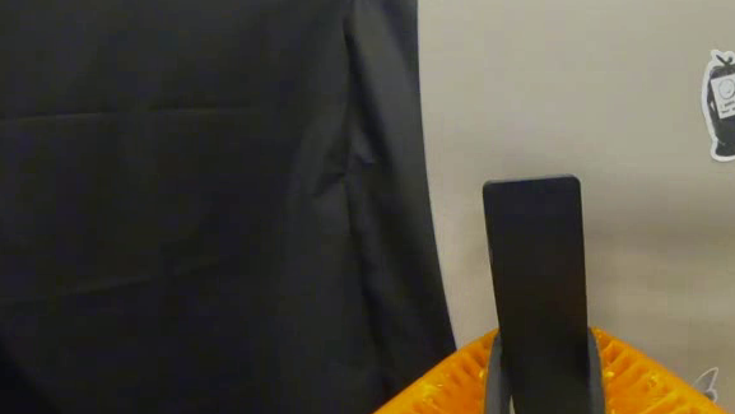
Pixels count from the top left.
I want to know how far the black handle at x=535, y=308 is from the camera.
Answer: 130 mm.
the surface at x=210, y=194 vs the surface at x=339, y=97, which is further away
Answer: The surface at x=339, y=97.
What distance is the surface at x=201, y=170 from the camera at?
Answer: 1018 mm.
